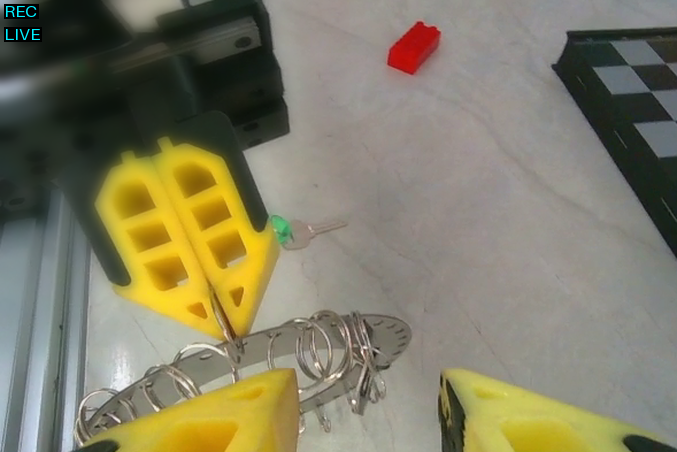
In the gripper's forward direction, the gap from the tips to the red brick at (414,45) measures 43.6cm.
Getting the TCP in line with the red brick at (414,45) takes 5.0cm to the right and 3.0cm up.
